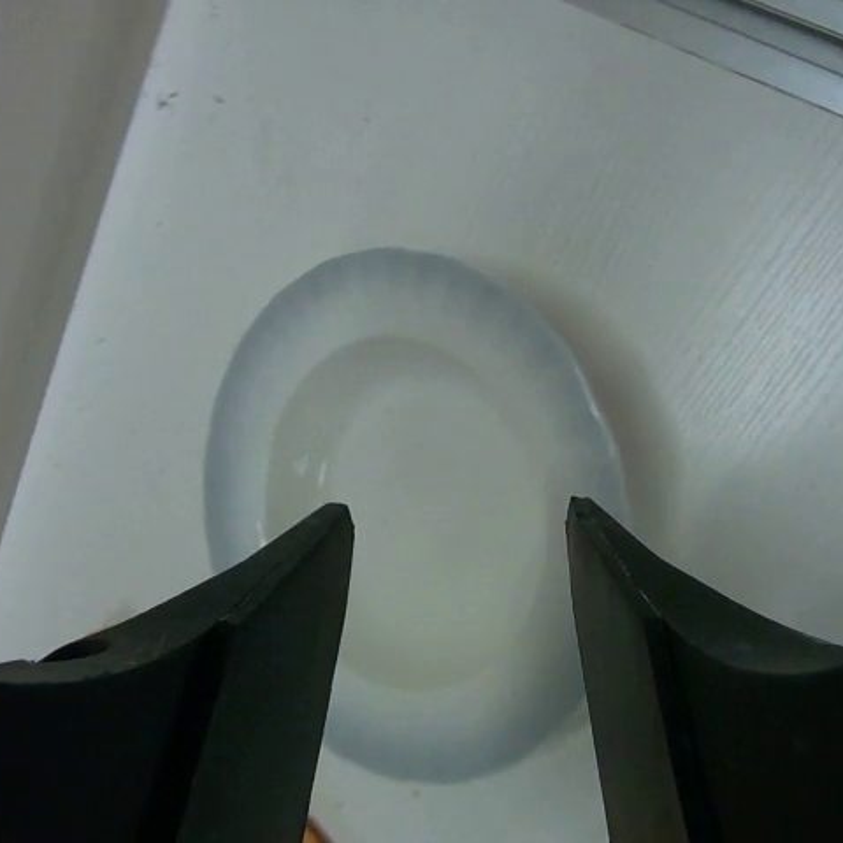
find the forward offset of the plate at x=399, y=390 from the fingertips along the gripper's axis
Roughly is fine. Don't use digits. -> Eleven centimetres
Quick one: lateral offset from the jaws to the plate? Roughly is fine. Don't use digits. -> Left three centimetres
